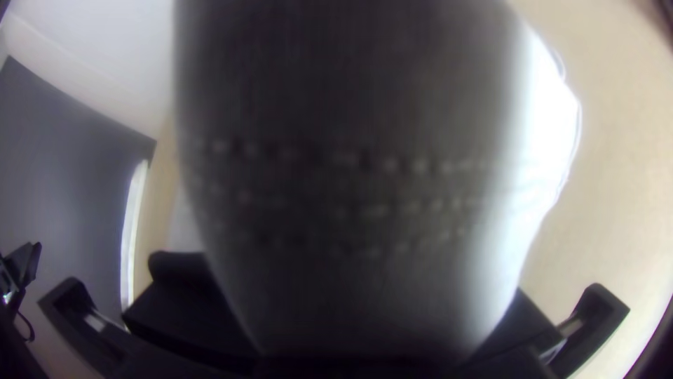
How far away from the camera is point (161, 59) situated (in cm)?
50.5

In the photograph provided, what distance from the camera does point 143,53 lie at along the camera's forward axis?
0.469 m

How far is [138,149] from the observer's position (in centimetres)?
111.9

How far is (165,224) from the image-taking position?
0.313m

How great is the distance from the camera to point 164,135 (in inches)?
18.89

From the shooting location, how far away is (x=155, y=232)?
333mm

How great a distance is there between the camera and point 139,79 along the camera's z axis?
58.6 centimetres

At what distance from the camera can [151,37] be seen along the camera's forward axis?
0.419 meters

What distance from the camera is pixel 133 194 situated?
69.2 cm
